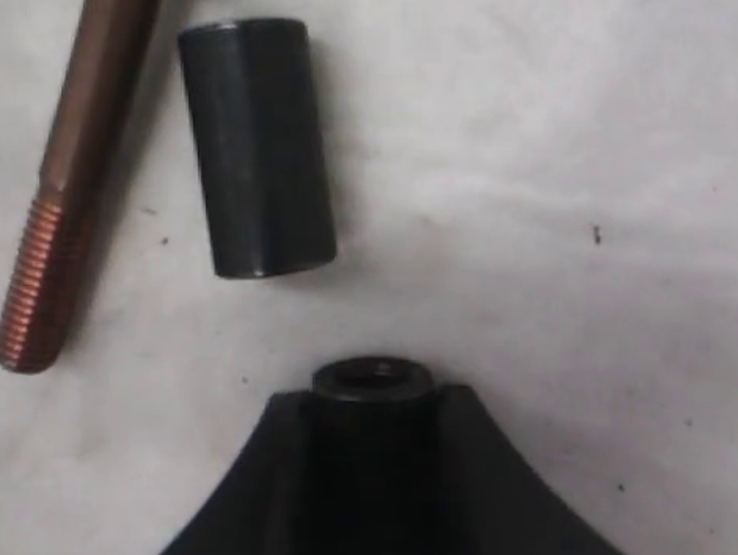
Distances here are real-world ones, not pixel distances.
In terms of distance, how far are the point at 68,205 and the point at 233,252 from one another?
0.089 feet

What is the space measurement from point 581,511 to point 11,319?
0.090m

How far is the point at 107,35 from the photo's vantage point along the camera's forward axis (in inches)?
3.94

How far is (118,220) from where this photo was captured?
11.6 centimetres

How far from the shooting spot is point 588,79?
109mm

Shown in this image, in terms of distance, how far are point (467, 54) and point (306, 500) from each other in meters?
0.064

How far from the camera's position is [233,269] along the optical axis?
10.1cm

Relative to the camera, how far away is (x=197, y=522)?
0.280 ft

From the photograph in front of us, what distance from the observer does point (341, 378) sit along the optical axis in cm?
11.3

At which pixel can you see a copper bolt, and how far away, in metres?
(94, 123), 0.105 metres

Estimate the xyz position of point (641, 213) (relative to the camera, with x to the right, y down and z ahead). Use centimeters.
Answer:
(4.0, -0.9, 11.2)

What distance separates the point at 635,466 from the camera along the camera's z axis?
121mm

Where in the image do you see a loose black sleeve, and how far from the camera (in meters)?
(259, 150), 0.099 meters

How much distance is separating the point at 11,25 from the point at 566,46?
8.0 centimetres

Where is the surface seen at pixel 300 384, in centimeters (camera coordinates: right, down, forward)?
(-1.1, 1.6, 12.1)

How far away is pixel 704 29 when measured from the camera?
0.350ft
